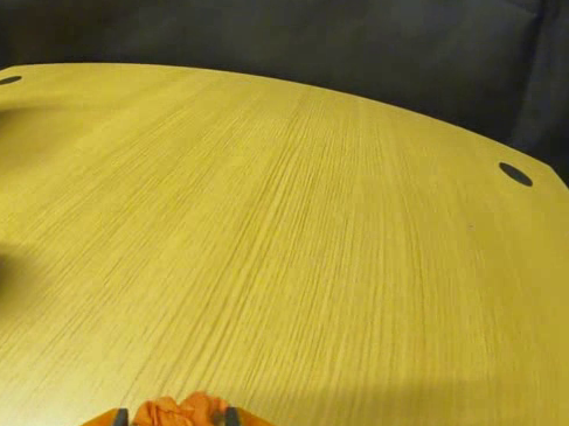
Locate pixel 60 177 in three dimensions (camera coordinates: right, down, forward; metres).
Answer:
(-0.174, -0.040, 0.272)

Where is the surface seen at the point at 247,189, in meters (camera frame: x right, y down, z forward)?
(-0.027, -0.020, 0.291)

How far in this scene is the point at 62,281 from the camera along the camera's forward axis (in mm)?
181

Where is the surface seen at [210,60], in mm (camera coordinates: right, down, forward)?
(-114, -337, 683)

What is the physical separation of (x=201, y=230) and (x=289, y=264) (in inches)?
2.38

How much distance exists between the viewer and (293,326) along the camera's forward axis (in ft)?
0.612

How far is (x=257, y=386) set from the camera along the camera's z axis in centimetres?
15.2

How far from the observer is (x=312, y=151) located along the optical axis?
1.232ft

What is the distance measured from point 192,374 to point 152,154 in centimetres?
23.4

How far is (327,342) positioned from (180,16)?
69.2cm

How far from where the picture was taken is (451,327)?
0.209m

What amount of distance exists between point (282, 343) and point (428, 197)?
0.767 ft

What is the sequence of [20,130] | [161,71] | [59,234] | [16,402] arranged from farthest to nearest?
1. [161,71]
2. [20,130]
3. [59,234]
4. [16,402]

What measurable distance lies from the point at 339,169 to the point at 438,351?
0.205m

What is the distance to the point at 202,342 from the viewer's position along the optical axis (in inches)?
6.55

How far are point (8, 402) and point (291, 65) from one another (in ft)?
2.302

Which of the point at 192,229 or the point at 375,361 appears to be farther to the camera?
the point at 192,229

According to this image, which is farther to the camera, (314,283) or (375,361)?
(314,283)

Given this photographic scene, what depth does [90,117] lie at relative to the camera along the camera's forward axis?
393 mm

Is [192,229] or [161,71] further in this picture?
[161,71]

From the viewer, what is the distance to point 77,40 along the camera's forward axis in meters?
0.663

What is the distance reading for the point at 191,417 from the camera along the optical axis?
0.396 ft

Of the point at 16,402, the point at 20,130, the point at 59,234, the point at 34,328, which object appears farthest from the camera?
the point at 20,130
